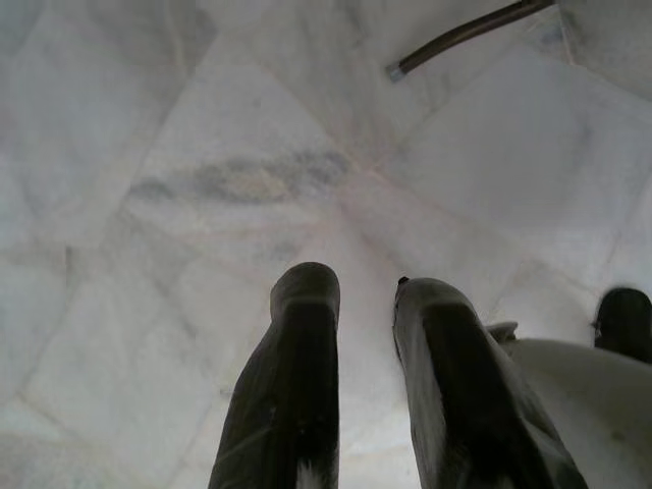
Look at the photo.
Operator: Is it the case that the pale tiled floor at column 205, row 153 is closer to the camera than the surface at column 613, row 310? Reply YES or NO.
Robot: NO
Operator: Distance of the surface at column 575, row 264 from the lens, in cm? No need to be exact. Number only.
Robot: 62
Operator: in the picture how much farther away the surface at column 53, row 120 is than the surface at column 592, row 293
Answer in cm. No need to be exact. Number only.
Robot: 18
